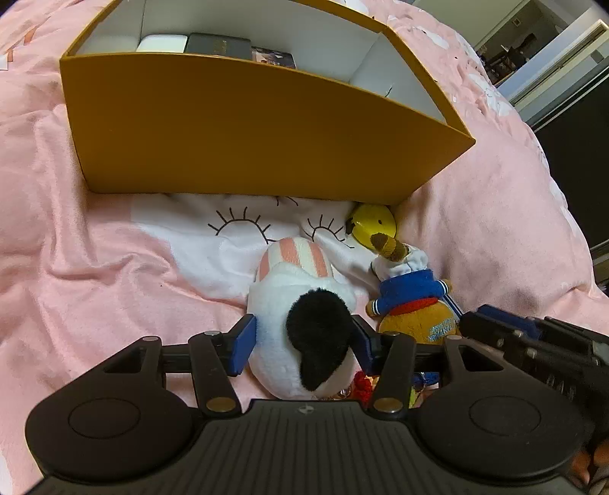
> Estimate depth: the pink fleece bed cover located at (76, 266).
134 millimetres
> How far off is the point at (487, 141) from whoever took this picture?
270 millimetres
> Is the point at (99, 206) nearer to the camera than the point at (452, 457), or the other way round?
The point at (452, 457)
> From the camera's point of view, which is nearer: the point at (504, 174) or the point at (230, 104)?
The point at (230, 104)
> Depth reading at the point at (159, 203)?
183 millimetres
